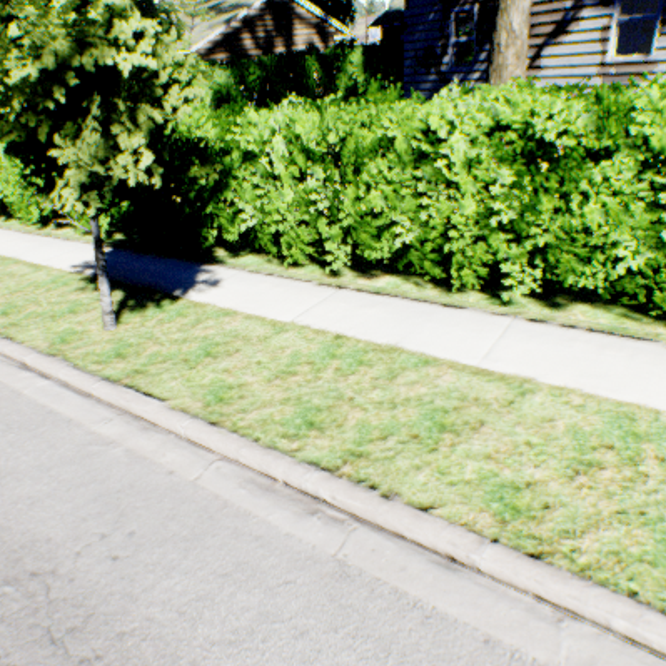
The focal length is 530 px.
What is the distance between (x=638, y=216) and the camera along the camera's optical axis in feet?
18.0

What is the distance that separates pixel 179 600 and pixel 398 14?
55161 mm

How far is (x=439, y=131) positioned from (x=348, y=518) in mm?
4362

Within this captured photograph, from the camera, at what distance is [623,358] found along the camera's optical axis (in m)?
5.15

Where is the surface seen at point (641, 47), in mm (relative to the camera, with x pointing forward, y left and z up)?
(21694, -11505, 10703)

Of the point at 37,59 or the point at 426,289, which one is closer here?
the point at 37,59

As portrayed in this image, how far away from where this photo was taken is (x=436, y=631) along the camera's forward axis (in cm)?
294

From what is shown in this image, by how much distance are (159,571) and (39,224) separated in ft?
38.1

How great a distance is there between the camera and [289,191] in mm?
7577

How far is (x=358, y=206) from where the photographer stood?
7.03 m

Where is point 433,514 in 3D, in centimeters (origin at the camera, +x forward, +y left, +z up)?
(354, -64, -120)

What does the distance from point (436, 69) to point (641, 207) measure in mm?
13402

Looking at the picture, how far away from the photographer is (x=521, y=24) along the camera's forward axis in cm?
1041

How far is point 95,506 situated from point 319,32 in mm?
30509

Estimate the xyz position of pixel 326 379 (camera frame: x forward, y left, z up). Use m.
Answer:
(5.11, 0.08, -0.46)

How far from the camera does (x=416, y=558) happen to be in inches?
133

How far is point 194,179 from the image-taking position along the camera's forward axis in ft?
30.9

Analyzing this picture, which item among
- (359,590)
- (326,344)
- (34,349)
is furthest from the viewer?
(34,349)

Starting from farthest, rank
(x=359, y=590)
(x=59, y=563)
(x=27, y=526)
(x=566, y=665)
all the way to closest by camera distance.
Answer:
(x=27, y=526) > (x=59, y=563) > (x=359, y=590) > (x=566, y=665)

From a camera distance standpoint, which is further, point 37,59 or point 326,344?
point 326,344

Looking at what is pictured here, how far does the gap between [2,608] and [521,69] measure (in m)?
11.6

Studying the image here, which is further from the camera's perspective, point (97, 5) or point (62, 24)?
point (97, 5)

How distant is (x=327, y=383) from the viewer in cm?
506
